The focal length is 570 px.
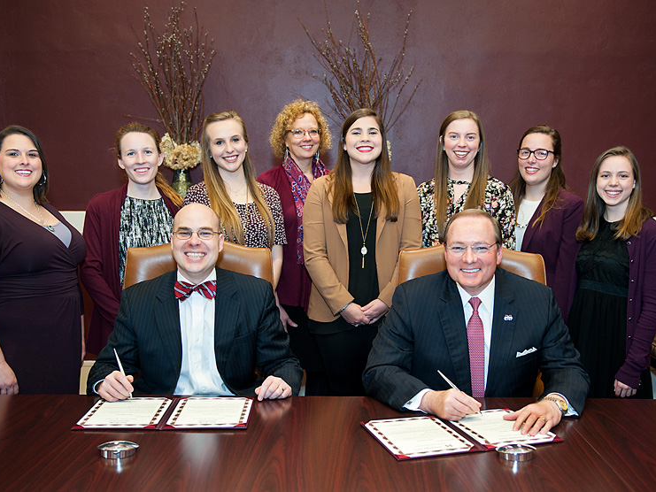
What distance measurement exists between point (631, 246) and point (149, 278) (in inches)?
91.9

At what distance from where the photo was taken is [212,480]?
1.28 metres

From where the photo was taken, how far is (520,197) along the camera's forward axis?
3344mm

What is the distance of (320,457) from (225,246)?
1.28 metres

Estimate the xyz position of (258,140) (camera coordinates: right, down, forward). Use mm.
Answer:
(-575, -880, 4716)

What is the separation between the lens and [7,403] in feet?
5.69

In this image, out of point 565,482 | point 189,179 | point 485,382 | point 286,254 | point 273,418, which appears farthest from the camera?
point 189,179

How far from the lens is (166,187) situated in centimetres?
314

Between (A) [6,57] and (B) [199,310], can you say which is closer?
(B) [199,310]

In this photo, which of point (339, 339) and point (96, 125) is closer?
point (339, 339)

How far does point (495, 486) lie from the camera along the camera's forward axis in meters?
1.28

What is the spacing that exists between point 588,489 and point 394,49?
393cm

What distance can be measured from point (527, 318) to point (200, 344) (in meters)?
1.20

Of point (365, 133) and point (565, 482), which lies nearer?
point (565, 482)

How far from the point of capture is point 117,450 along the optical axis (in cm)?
138

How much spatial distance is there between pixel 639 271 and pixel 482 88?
227 centimetres

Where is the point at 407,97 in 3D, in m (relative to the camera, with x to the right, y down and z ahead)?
(0.65, -1.21, 4.66)

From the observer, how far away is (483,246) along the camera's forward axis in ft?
6.67

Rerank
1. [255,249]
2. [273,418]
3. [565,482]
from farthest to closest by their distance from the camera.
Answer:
[255,249] > [273,418] > [565,482]

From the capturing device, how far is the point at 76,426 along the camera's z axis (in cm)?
156

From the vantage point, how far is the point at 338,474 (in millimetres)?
1321

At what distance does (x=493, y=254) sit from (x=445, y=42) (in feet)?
10.0

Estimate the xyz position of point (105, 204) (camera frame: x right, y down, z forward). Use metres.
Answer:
(-1.16, -0.21, 2.92)
